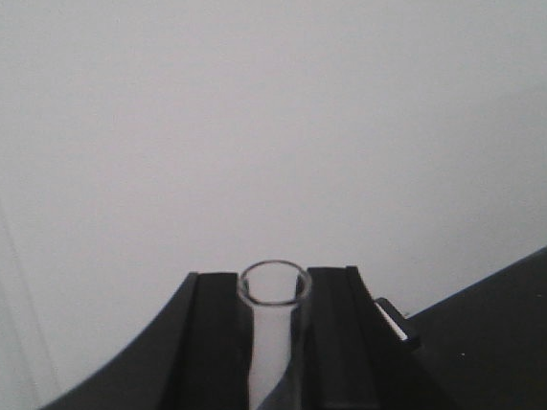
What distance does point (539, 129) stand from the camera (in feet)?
3.69

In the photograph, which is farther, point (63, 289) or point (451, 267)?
point (451, 267)

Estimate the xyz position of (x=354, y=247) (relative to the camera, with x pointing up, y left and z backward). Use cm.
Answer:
(-7.9, -15.1, -87.9)

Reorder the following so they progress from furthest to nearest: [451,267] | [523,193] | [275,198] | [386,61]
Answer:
[523,193] → [451,267] → [386,61] → [275,198]

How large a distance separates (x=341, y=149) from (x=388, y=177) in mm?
126

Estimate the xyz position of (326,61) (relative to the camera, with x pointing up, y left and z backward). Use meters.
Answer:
(0.248, -0.091, -0.804)

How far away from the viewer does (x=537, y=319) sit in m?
0.87

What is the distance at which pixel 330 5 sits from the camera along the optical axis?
2.614 ft

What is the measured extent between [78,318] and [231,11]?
49.7 centimetres

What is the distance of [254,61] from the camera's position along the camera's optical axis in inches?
29.00

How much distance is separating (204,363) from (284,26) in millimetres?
742

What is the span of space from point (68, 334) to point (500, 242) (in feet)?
3.01

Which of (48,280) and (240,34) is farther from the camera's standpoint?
(240,34)

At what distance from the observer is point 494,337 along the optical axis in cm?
83.8

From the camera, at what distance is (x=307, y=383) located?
92 mm

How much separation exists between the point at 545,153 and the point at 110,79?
1020 mm

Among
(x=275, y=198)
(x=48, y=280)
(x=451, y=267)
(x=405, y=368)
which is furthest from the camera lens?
(x=451, y=267)

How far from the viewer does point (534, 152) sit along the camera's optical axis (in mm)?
1123

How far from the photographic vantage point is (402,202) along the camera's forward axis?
0.93 metres

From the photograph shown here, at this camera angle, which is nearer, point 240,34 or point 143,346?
point 143,346

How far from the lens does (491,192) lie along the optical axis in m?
1.06

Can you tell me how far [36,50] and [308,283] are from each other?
60.2cm

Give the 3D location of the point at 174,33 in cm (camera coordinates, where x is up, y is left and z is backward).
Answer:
(24.8, 14.2, -66.8)
